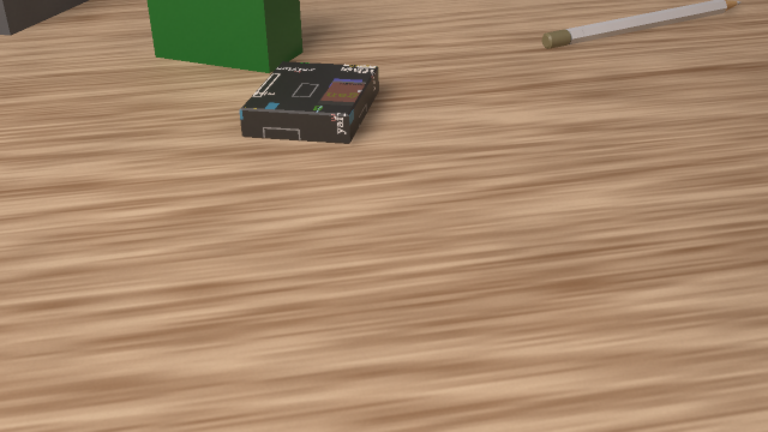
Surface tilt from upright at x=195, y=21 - 0°
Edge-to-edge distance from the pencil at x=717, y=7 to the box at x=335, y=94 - 100mm
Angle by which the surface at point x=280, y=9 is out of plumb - 0°
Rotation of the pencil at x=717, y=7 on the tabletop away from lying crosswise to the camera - 28°
